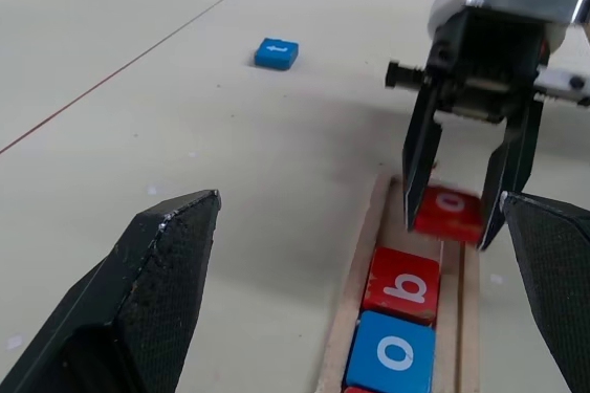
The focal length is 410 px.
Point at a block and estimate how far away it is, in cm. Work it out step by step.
Position in the image: (392, 351)
Edges: (353, 346), (432, 368)
Apparent span = √((432 − 353)² + (368 − 346)²) = 82 px
Physical span ≈ 3.1 cm
Depth = focal length × physical span / apparent span = 410 × 3.1 / 82 = 15.5 cm
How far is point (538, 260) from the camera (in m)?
0.088
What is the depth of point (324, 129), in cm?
28.4
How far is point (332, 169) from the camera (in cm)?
25.5
